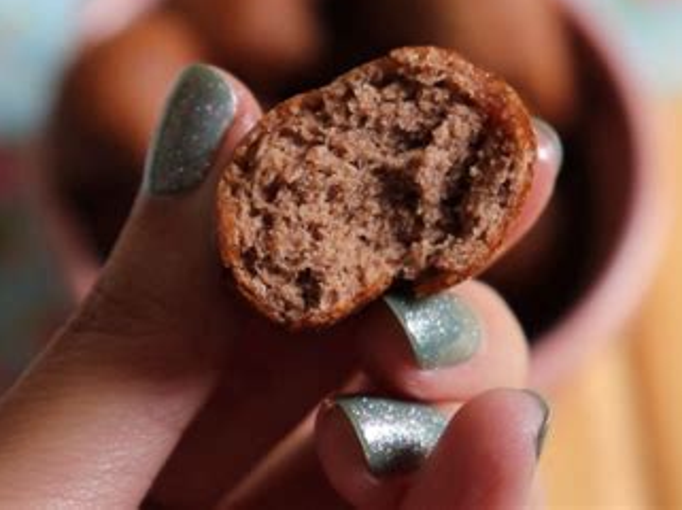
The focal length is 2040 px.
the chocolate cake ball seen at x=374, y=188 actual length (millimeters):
37
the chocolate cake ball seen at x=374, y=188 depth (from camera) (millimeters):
227
